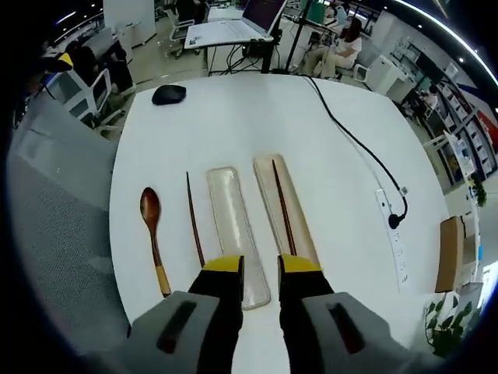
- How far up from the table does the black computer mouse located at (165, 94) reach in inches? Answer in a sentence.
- In this pose, the height of the black computer mouse located at (165, 94) is 1.3 inches.
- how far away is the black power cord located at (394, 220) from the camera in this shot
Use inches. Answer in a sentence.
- From where the picture was taken, the black power cord located at (394, 220) is about 11.3 inches away.
